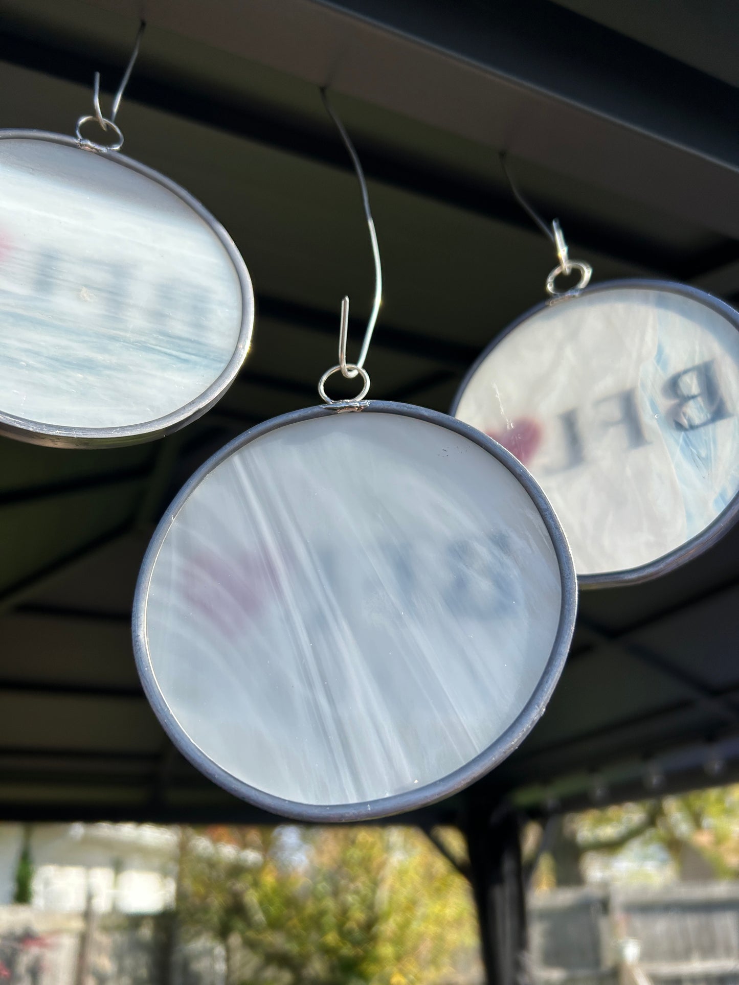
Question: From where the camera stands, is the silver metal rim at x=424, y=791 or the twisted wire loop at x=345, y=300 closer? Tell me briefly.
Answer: It's the silver metal rim.

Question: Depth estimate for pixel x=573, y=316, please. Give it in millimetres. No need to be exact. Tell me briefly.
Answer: 316 mm, roughly.

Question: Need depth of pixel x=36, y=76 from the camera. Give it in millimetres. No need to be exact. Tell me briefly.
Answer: 351 mm, roughly.

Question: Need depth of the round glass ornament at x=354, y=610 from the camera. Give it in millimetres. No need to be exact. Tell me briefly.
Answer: Roughly 225 mm.

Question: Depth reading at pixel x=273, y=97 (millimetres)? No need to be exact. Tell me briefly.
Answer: Around 375 mm.

